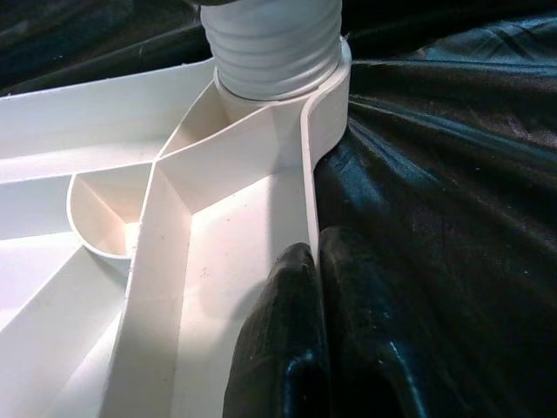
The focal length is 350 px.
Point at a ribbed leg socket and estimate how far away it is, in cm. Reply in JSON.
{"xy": [274, 47], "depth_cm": 11.2}
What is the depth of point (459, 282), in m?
0.113
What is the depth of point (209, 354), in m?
0.117
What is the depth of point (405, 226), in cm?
13.1
